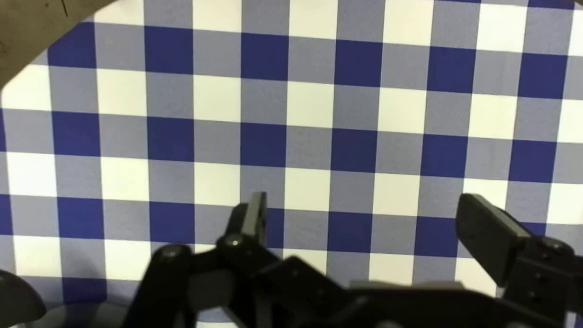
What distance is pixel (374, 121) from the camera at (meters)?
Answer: Around 0.329 m.
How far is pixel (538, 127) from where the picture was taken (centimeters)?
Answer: Maybe 33.3 cm.
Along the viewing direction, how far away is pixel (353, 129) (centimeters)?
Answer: About 33.0 cm from the camera.
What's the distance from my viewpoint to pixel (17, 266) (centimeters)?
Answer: Pixel (17, 266) sits about 34.3 cm away.
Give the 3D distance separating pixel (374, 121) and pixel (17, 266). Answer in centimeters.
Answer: 37.5 cm or so.
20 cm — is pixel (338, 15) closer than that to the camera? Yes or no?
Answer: no
